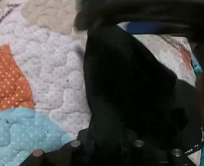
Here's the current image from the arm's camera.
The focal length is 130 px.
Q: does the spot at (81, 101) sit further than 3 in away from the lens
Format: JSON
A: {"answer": true}
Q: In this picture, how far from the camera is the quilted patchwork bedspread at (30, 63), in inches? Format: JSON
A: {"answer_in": 4}
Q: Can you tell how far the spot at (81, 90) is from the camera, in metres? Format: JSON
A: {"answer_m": 0.13}
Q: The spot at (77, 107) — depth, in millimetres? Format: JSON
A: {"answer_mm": 117}
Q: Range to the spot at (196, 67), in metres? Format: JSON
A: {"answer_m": 0.36}
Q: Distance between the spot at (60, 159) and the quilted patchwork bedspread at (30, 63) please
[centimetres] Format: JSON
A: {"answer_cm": 9}
